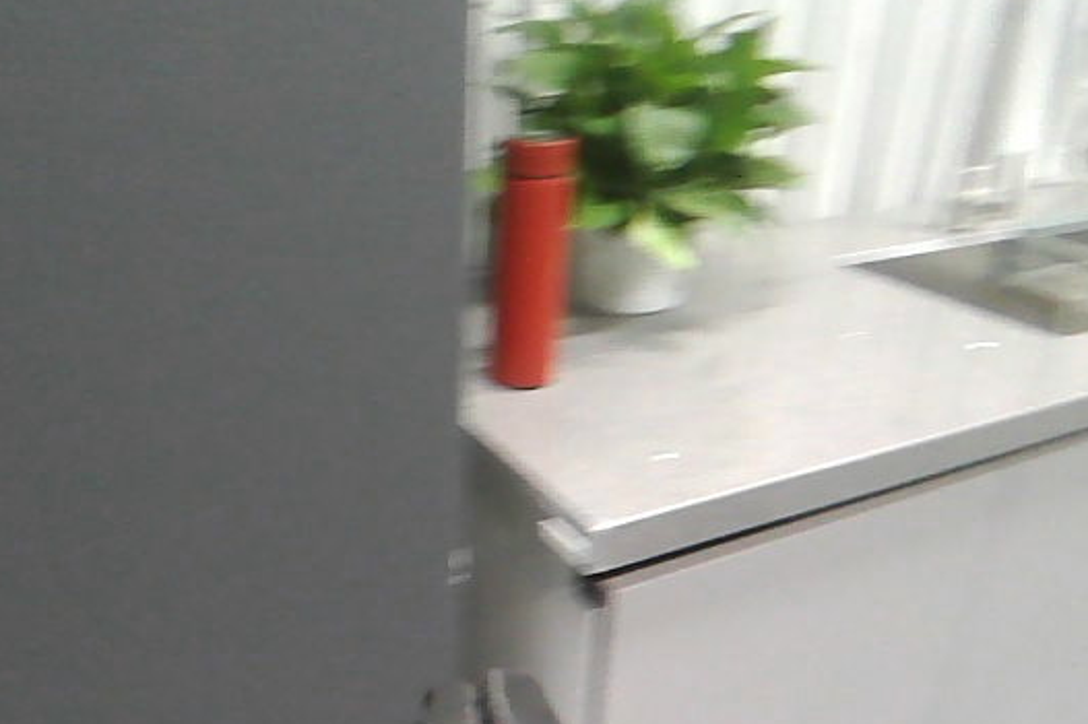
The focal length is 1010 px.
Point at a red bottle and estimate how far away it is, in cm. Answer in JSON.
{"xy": [533, 256], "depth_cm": 91.2}
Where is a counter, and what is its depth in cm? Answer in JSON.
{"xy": [808, 405], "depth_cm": 96.6}
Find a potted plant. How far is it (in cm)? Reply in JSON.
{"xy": [643, 118], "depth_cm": 96.9}
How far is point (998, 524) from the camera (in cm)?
102.5
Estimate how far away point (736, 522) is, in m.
0.828
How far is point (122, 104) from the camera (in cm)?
41.8
